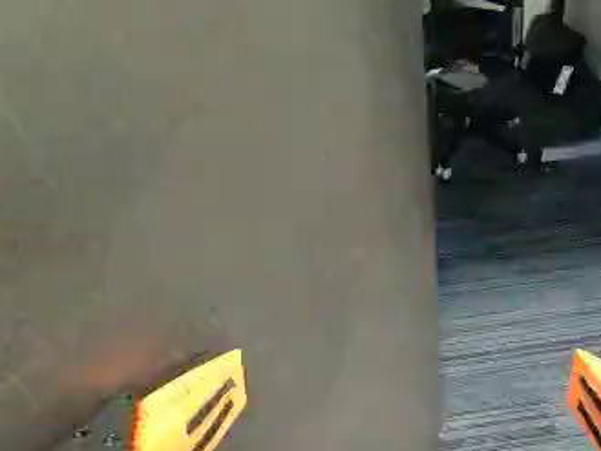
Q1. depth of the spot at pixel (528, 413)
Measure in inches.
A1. 36.7 inches.

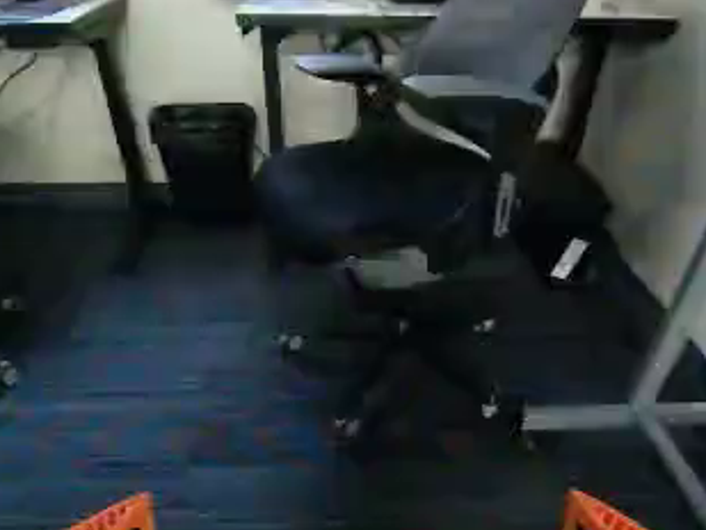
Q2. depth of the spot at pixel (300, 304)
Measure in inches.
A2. 68.9 inches.

